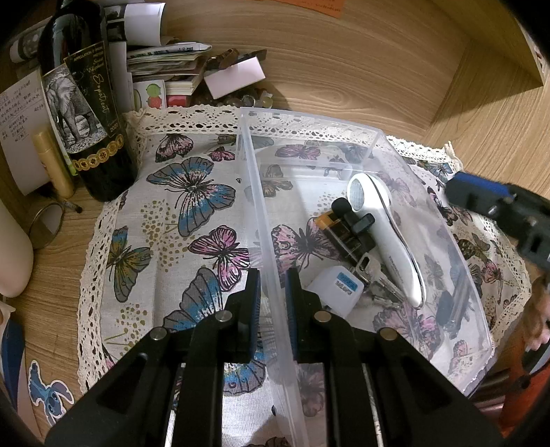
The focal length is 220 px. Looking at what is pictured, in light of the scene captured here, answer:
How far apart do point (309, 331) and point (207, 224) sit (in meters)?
0.14

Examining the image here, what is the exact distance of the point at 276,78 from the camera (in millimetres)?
291

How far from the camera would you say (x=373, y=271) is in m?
0.17

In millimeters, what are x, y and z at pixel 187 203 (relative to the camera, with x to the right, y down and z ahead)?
(-82, -18, 190)

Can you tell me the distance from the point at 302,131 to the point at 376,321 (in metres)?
0.19

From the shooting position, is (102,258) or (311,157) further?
(311,157)

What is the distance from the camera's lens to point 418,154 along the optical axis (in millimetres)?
351

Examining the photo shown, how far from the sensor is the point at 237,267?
164 millimetres

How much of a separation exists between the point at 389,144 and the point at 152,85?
10.44 inches

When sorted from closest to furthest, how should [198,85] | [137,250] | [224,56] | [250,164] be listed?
[250,164], [137,250], [224,56], [198,85]

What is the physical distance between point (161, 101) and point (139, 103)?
26 millimetres

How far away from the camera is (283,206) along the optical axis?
21.1 centimetres

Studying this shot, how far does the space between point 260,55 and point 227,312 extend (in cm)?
30.2

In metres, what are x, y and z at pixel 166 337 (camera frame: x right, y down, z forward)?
(-0.039, 0.041, 0.062)

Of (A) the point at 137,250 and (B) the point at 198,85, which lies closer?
(A) the point at 137,250

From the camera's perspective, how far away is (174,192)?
19.5 centimetres

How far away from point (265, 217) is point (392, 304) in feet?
0.49

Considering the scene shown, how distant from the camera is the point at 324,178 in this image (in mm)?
251

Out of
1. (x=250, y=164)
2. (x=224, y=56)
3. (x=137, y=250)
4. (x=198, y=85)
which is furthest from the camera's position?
(x=198, y=85)

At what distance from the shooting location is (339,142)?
0.721ft

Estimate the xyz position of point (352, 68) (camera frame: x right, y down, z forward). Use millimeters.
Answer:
(136, -270, 285)

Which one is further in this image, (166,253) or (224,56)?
(224,56)

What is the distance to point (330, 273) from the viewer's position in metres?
0.14
